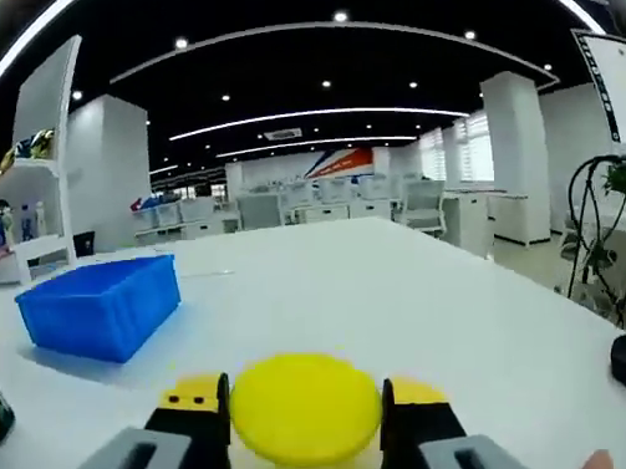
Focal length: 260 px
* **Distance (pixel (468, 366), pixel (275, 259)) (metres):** 0.46
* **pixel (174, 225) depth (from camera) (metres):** 2.47
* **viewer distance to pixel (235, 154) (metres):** 5.24
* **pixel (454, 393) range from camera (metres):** 0.13
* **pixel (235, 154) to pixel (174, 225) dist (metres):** 3.21
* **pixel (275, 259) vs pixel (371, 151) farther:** pixel (371, 151)
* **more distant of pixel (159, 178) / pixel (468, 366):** pixel (159, 178)
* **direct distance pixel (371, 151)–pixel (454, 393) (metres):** 5.76
